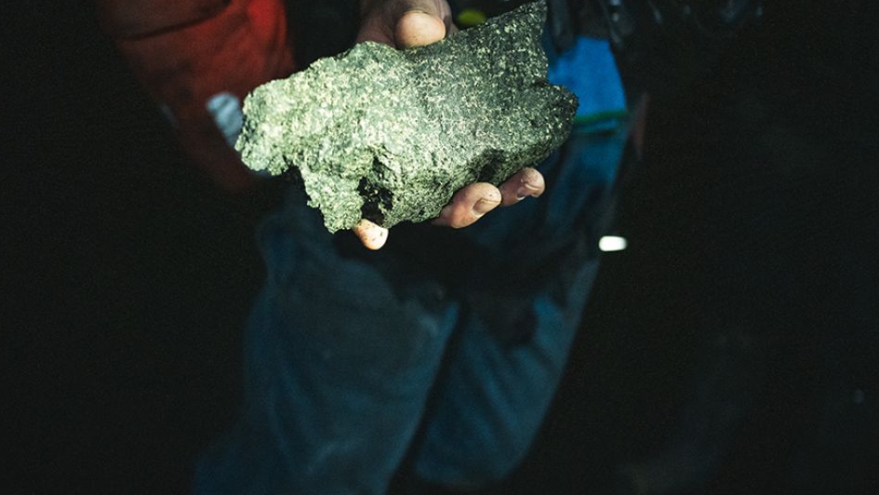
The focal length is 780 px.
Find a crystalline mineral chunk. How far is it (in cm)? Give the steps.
Pixel: (411, 121)
Endpoints: (244, 159), (566, 89)
Apparent size = √((566 − 244)² + (159 − 89)²) = 330 px
Actual size ≈ 15.5 cm
Depth = focal length × actual size ÷ apparent size = 780 × 15.5 ÷ 330 = 36.6 cm
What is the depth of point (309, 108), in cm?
35.1
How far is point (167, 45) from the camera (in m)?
0.464
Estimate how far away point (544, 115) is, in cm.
39.5
